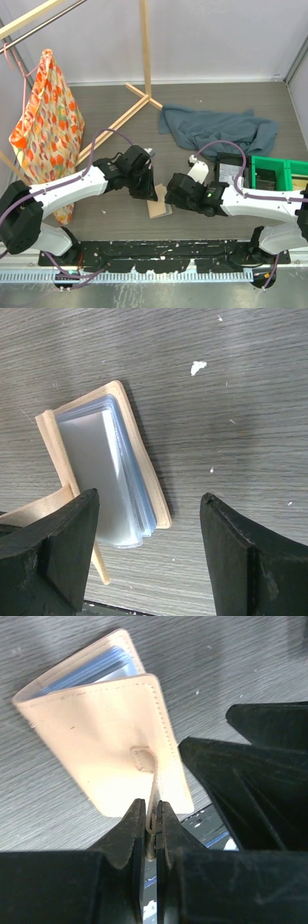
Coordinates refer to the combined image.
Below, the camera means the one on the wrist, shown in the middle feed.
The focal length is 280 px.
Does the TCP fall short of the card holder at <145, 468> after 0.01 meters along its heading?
yes

